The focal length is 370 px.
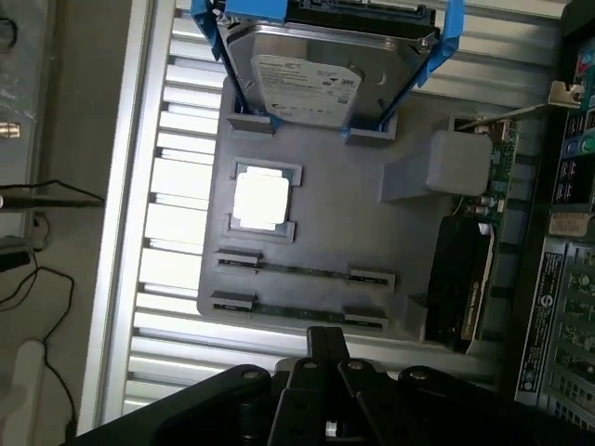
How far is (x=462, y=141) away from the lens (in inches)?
6.77

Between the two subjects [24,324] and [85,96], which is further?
[24,324]

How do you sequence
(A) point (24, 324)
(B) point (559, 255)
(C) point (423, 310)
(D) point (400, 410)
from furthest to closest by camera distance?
1. (A) point (24, 324)
2. (B) point (559, 255)
3. (C) point (423, 310)
4. (D) point (400, 410)

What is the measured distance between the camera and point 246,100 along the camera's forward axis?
0.867 feet

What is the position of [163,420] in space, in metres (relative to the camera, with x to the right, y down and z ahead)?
(-0.029, 0.042, 0.079)

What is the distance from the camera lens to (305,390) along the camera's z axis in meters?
0.091

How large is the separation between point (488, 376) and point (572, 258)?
0.123 metres

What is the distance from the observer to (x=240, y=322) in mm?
321

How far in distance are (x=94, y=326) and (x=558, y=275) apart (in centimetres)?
39.7

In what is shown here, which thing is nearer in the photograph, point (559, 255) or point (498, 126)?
point (498, 126)

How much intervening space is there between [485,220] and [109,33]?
1228 mm

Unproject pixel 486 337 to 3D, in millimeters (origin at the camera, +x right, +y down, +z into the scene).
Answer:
(168, 98, 320)

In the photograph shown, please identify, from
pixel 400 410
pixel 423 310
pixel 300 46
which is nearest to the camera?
pixel 400 410

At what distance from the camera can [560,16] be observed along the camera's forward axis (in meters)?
0.310

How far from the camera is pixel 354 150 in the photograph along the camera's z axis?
1.014 ft

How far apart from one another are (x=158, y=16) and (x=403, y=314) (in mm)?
332

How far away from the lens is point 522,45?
312mm

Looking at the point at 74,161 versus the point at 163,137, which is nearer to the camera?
the point at 163,137

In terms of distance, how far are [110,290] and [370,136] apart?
0.834 ft

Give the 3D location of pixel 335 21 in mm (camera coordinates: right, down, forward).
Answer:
(17, -91, 160)

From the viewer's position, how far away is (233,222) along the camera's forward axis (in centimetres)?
30.2

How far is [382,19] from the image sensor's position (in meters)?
0.160

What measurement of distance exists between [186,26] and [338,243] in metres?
0.230
